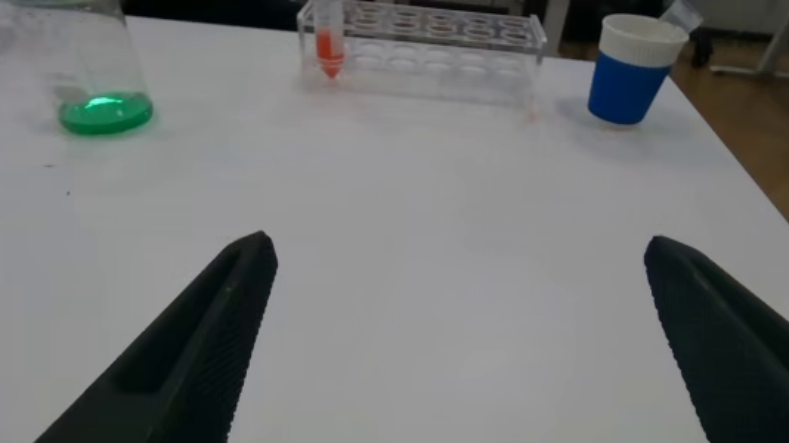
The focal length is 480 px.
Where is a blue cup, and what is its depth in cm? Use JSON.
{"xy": [640, 42], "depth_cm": 42.2}
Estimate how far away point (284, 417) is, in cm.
23.7
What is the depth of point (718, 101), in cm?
235.8
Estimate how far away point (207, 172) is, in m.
0.380
